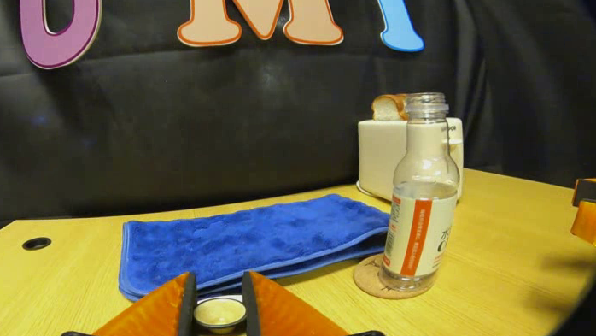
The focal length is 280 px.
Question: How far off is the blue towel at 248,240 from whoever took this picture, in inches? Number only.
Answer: 11.2

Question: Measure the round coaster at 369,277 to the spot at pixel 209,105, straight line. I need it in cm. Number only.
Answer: 40.3

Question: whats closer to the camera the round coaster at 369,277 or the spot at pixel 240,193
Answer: round coaster at 369,277

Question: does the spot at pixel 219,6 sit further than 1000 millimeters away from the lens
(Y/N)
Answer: N

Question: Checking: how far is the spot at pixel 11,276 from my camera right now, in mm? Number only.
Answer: 164

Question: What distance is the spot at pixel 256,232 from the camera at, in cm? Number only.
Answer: 30.5

